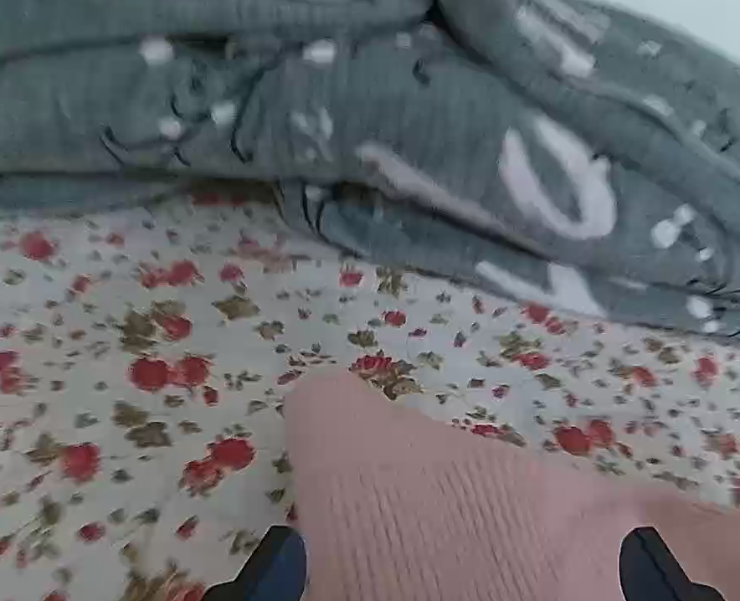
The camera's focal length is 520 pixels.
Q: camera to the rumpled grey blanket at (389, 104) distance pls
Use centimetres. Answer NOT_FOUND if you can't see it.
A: 28.2 cm.
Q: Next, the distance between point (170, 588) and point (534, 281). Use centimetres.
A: 28.4 cm.
